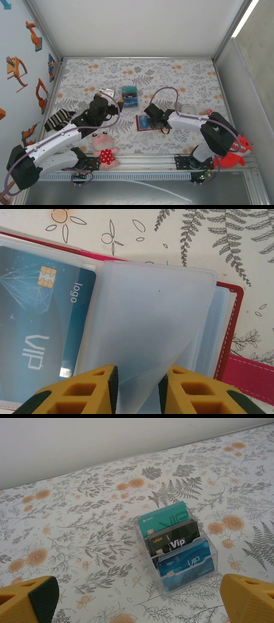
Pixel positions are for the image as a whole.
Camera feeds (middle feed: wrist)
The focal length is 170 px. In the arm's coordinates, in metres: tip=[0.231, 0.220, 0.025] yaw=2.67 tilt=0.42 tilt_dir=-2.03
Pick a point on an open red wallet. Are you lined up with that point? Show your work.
Open red wallet: at (231, 324)
Where the gripper would land: (138, 372)
Gap right in the image ≈ 0.059 m
Gap up in the image ≈ 0.025 m
Image right, in the arm's axes = (cos(yaw), sin(yaw)) = (cos(2.67), sin(2.67)) = (-0.891, 0.454)
Image up, in the arm's axes = (-sin(yaw), cos(yaw)) = (-0.454, -0.891)
Move = gap right × image right + gap up × image up = 0.059 × (-0.891, 0.454) + 0.025 × (-0.454, -0.891) = (-0.064, 0.005) m
Goal = tip + move = (0.231, 0.220) + (-0.064, 0.005) = (0.167, 0.225) m
Distance to move = √((-0.064)² + 0.005²) = 0.064 m
Lined up (within 0.02 m)? 0.064 ≥ 0.02, so no
